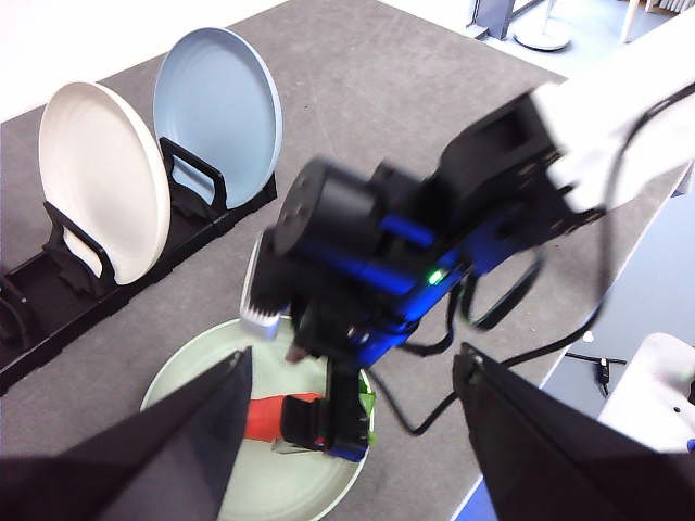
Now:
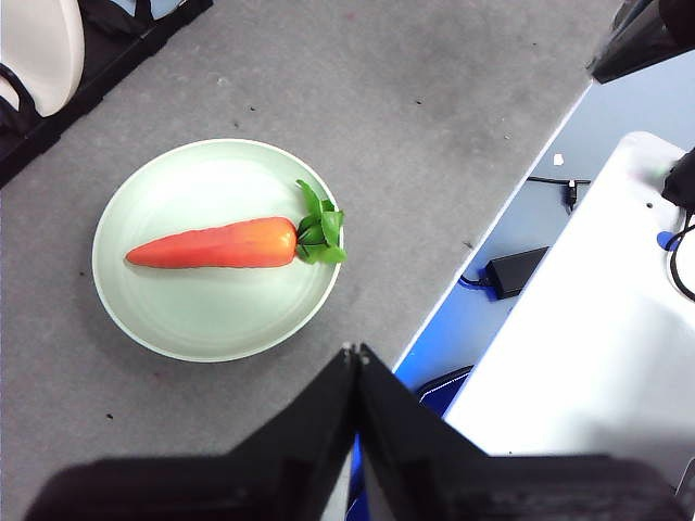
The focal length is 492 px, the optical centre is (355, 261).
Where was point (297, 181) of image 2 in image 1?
hidden
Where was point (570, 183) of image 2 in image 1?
[602, 362]
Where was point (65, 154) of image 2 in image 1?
[130, 317]
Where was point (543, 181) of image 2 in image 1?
[576, 357]
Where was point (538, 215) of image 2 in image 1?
[570, 391]
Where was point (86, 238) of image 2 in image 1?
[134, 399]
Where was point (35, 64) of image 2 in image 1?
[122, 241]
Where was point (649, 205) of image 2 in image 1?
[677, 409]
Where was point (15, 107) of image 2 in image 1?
[97, 275]
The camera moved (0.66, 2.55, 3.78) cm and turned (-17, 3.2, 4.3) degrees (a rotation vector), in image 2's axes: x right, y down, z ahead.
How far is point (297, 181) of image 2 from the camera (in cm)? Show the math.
Match in image 1: hidden, so can't triangulate
Depth by eye ≈ 44.3 cm
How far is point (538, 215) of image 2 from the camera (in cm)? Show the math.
Match in image 1: (570, 391)
Lens distortion: small
Corrected for the turn = (570, 391) rotated by (17, -3.2, -4.3) degrees = (536, 226)
Shift in y = 226 - 215 = 11 px
Pixels from centre = 226 - 261 = -35 px
Depth = (focal length * move down - pixels from centre * move ahead) / shift = (492 * 2.55 - (-35) * 3.78) / 11 = (1254.6 - (-132.3)) / 11 = 1386.9 / 11 = 126.1 cm
